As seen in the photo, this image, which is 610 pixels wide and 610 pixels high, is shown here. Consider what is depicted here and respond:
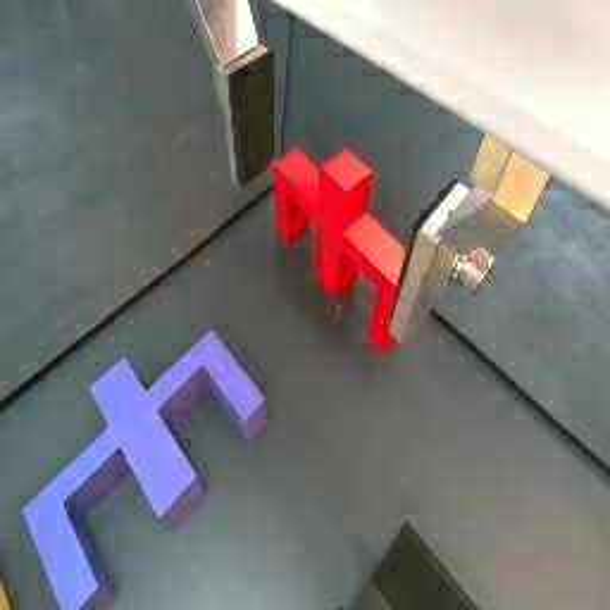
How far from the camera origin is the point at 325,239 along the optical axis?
1.106 ft

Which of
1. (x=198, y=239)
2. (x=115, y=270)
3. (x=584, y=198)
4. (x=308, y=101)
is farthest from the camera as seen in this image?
(x=308, y=101)

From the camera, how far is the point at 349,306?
1.186 ft

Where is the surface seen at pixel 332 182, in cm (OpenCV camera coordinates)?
(2.7, -7.5, 29.6)

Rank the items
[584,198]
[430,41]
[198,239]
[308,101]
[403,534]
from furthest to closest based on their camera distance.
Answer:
[308,101] → [198,239] → [584,198] → [403,534] → [430,41]

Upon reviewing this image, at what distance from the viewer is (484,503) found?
0.277 meters

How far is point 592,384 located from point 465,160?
172mm

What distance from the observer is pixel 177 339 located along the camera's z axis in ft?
1.121

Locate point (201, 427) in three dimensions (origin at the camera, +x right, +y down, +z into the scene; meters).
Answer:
(-0.078, 0.073, 0.303)

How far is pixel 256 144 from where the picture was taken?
0.142m

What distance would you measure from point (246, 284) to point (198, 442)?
0.414 ft

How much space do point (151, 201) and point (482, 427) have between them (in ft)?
1.096

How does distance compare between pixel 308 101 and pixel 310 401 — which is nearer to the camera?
pixel 310 401

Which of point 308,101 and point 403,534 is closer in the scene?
point 403,534

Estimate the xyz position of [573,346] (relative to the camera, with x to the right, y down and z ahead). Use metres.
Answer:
(0.220, 0.023, 0.295)

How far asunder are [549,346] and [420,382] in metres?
0.105

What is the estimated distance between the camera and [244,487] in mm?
282

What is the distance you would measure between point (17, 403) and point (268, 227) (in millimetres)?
259

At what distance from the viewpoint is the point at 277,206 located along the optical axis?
0.379 m

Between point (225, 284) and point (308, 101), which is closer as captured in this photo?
point (225, 284)

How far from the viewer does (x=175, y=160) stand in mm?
369

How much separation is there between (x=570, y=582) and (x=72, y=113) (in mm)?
470

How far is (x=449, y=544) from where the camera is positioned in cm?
26.4
